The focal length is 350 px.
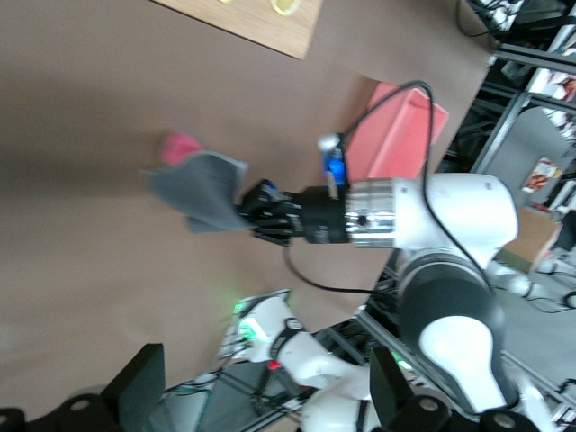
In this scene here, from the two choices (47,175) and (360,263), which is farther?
(360,263)

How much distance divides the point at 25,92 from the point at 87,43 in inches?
3.88

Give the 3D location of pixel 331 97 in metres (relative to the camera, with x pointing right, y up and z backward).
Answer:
(0.093, 0.278, -0.793)

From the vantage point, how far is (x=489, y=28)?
1.097 meters

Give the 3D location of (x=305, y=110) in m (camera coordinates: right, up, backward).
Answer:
(0.032, 0.239, -0.760)

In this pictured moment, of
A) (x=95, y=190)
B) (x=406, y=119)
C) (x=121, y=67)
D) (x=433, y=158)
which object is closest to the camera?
(x=121, y=67)

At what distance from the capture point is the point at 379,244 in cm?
47.3

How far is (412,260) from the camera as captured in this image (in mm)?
460

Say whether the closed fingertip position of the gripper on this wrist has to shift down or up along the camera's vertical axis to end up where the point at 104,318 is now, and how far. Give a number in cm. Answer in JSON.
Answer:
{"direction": "down", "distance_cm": 13.1}

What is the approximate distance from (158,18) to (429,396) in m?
0.554

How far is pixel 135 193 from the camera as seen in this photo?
594 mm

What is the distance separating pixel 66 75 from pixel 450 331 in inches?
22.56

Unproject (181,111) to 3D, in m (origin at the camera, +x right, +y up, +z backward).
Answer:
(-0.181, 0.180, -0.574)

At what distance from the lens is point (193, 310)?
0.848 m

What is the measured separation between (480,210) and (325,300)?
967mm

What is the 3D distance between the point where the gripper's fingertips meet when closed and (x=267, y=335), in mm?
825

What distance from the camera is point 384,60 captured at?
848mm

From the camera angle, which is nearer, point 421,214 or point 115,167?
point 421,214

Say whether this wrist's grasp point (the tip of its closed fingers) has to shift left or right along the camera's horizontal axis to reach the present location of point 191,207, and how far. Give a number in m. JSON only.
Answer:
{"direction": "left", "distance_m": 0.129}

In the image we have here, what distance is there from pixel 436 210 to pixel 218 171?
29.1cm

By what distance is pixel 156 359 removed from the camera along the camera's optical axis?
141 mm

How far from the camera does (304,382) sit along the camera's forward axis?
0.892 meters

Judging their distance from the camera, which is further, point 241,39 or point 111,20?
point 241,39

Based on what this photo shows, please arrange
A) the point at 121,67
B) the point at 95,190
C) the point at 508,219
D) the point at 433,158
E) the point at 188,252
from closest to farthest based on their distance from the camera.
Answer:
the point at 508,219 < the point at 121,67 < the point at 95,190 < the point at 188,252 < the point at 433,158

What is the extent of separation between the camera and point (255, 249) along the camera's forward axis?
891 millimetres

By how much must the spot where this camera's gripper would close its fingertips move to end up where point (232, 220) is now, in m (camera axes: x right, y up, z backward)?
(-0.070, 0.061, -0.321)

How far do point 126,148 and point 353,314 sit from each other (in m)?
1.317
